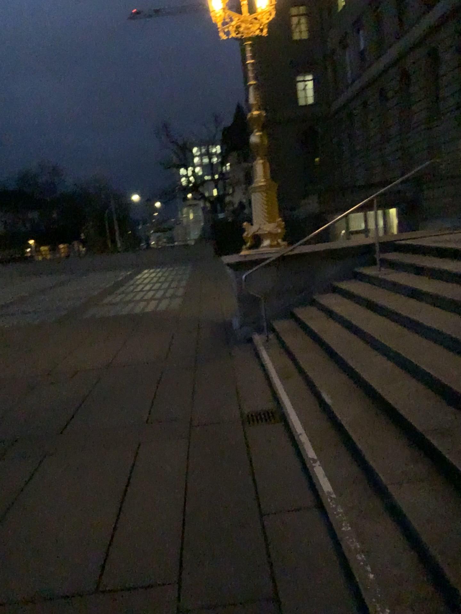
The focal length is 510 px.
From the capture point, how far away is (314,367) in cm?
468

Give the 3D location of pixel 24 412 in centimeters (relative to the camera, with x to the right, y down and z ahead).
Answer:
(-189, 103, 472)

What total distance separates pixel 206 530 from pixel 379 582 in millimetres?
996

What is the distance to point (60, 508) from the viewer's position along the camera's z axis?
3.07 m

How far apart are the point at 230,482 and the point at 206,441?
65 cm

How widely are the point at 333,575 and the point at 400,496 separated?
1.58 feet

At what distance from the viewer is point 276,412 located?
4.27 metres

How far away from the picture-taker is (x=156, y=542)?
267 centimetres

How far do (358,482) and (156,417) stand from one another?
204cm

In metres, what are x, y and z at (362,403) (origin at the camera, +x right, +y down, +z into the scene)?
(0.92, 0.71, 3.54)

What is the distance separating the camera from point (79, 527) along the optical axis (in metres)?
2.86

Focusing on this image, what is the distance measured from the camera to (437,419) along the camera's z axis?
113 inches

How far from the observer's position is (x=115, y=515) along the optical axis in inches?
116

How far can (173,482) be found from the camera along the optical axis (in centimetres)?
327

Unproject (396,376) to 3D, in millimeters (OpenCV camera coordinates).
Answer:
(1170, 536, 3592)

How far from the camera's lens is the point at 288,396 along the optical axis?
14.3 ft
